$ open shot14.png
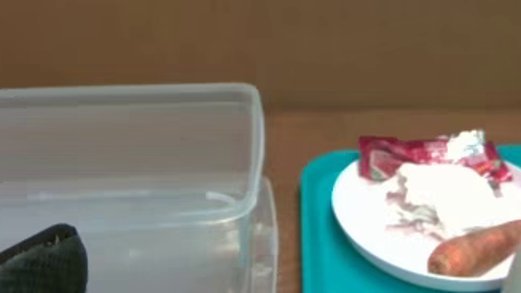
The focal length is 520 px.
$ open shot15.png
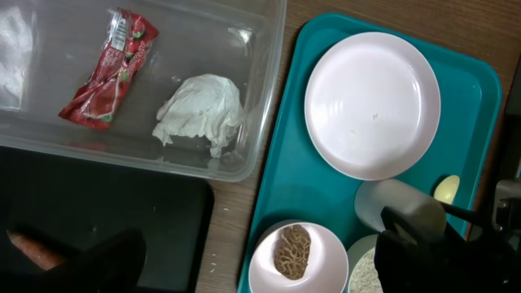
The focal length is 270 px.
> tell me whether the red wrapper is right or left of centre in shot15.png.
Left
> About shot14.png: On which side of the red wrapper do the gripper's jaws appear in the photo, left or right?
Left
